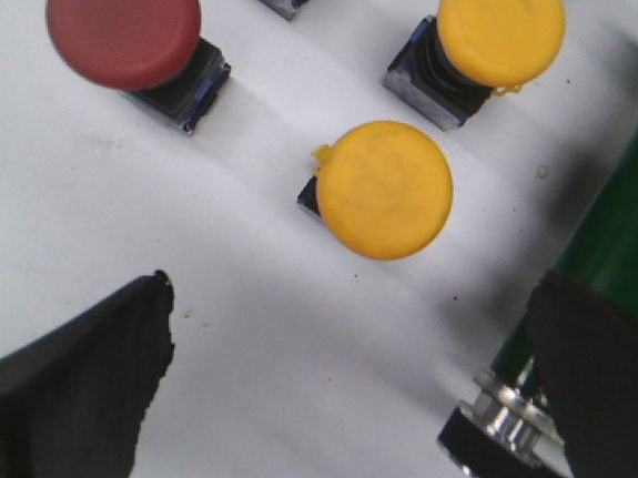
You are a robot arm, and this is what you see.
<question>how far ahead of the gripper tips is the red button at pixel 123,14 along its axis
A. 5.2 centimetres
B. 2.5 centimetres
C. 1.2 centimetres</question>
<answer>A. 5.2 centimetres</answer>
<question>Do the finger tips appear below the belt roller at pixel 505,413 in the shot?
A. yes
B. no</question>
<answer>B. no</answer>
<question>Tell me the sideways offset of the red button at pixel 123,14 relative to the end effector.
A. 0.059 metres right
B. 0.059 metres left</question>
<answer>B. 0.059 metres left</answer>
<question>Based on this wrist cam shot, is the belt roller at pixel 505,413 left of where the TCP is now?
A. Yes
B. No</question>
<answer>B. No</answer>
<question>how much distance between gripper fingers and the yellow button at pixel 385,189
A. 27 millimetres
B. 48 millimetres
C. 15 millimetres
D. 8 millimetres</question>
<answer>B. 48 millimetres</answer>
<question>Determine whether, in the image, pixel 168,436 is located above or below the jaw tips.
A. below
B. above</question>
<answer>A. below</answer>
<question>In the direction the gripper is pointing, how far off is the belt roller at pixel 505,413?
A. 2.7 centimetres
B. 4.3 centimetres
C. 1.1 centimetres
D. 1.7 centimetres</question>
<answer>A. 2.7 centimetres</answer>
